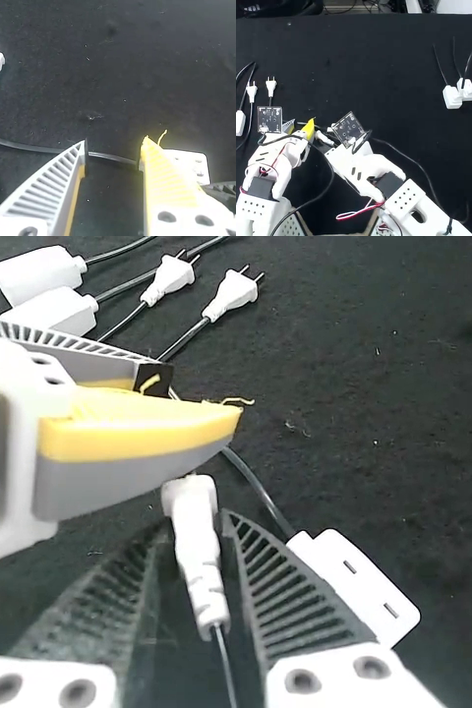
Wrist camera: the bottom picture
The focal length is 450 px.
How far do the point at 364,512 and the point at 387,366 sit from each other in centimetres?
9.6

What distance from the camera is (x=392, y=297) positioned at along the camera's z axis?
28.8cm

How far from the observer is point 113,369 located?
0.443ft

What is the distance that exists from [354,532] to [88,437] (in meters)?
0.147

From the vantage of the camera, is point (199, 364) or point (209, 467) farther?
point (199, 364)

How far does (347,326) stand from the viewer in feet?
0.903

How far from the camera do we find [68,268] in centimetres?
28.9

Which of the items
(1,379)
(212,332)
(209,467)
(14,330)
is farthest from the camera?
(212,332)

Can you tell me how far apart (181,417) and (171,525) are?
33 mm

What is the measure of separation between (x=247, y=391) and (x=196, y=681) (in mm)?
150

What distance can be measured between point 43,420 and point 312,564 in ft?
0.413

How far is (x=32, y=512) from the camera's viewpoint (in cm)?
9.3

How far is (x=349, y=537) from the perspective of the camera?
0.669ft

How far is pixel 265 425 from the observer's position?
0.782ft

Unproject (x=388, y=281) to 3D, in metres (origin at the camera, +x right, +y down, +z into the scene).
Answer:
(0.101, -0.126, 0.295)

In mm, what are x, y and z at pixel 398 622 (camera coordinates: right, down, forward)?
(59, 55, 165)

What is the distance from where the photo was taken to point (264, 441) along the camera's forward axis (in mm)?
233

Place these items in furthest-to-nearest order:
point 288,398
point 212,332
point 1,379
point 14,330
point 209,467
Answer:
1. point 212,332
2. point 288,398
3. point 209,467
4. point 14,330
5. point 1,379

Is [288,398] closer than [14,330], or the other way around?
[14,330]

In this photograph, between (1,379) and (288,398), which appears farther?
(288,398)

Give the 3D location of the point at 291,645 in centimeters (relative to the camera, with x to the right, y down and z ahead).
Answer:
(1.0, 3.2, 8.3)

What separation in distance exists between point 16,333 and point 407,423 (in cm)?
18.8

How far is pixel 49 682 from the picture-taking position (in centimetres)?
7.1
